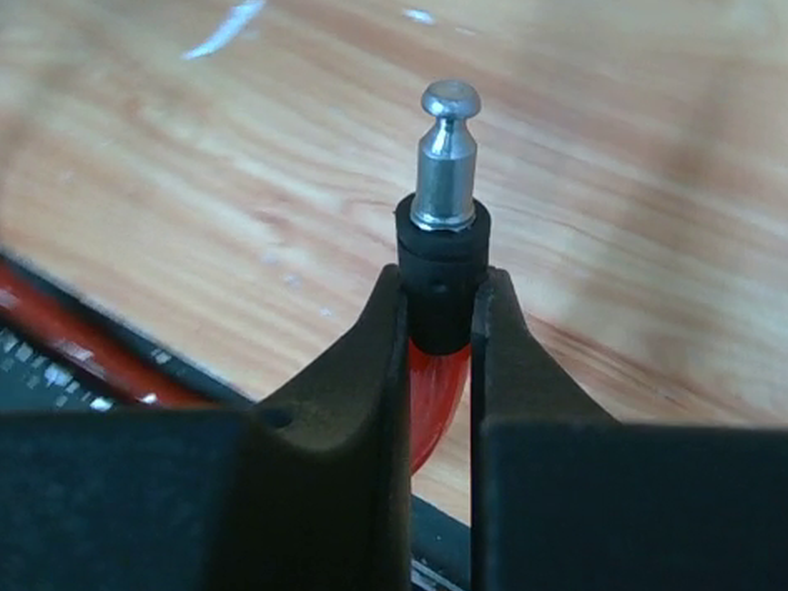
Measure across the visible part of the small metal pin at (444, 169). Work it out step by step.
Real size ~ 2.4 cm
Endpoints: (442, 229), (449, 79)
Size in the image = sqrt((449 - 442)**2 + (229 - 79)**2) = 150 px
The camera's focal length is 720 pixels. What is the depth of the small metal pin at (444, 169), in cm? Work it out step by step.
Depth = focal length * real size / size in the image = 720 * 2.4 / 150 = 11.5 cm
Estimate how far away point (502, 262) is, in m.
0.210
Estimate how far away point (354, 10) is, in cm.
22.4
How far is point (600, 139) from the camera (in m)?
0.200
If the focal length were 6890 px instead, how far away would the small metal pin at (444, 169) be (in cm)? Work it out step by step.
Depth = focal length * real size / size in the image = 6890 * 2.4 / 150 = 110.2 cm
